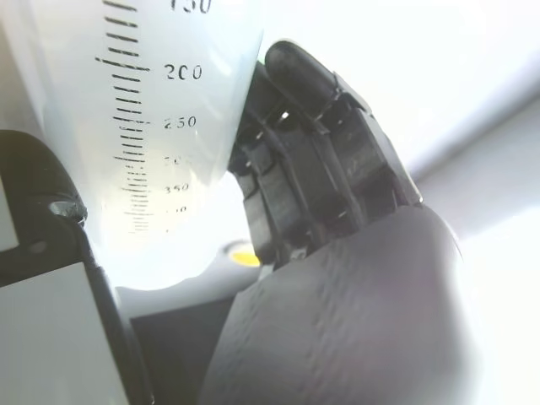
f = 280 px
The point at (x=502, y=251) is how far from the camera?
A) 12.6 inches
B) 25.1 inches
A)
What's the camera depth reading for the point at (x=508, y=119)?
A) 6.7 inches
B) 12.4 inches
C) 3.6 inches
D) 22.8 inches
B)
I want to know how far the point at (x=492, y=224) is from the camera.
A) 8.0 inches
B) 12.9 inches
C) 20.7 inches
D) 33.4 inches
B)
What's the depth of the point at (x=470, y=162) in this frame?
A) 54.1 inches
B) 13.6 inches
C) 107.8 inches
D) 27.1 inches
B)
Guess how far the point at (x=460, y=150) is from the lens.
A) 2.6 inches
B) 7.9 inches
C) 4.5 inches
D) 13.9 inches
D)
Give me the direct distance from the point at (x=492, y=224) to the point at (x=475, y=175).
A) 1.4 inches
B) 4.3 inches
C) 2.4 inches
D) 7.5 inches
C)
